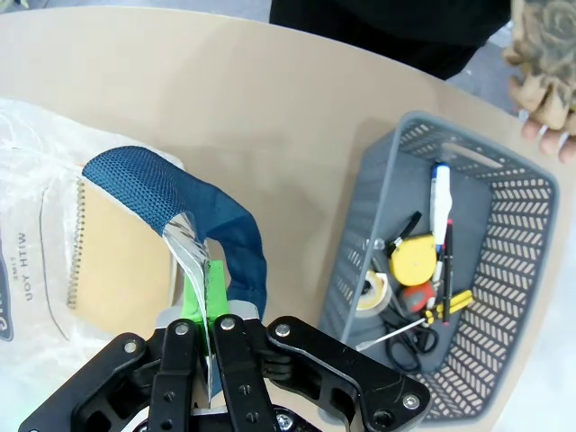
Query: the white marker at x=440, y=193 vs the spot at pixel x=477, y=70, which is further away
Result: The spot at pixel x=477, y=70.
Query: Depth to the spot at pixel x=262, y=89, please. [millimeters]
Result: Around 376 mm.
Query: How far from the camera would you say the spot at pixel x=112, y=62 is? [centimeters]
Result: Around 38.4 cm.
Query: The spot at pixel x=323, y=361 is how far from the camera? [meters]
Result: Around 0.092 m.
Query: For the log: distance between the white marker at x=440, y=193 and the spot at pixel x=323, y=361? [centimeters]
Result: Around 30.7 cm.
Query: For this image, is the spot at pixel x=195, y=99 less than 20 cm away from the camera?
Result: No.
